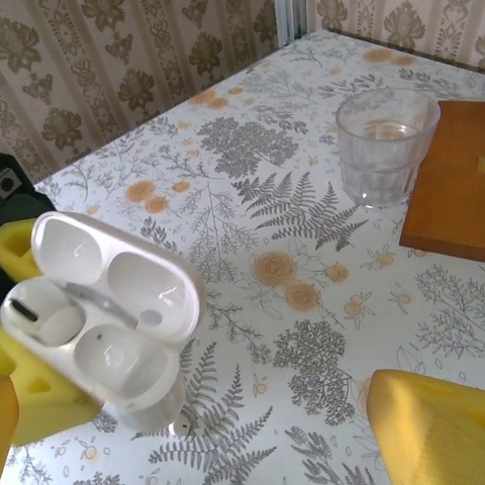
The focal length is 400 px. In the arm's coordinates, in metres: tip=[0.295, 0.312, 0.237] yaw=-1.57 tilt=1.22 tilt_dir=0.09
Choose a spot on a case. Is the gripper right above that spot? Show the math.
Case: at (109, 354)
Spot straight below the gripper: below the picture
Error right in the picture ~ -0.021 m
Error up in the picture ~ 0.011 m
Picture right, in the arm's axes = (cos(yaw), sin(yaw)) = (cos(-1.57), sin(-1.57)) = (0.001, -1.000)
Picture up, in the arm's axes = (-sin(yaw), cos(yaw)) = (1.000, 0.001)
Move = error right * picture right + error up * picture up = -0.021 * (0.001, -1.000) + 0.011 * (1.000, 0.001) = (0.011, 0.021) m
New position = tip + move = (0.295, 0.312) + (0.011, 0.021) = (0.306, 0.333) m
Distance to move = sqrt(0.011**2 + 0.021**2) = 0.024 m
Lined up (within 0.02 m)? 0.024 >= 0.02, so no
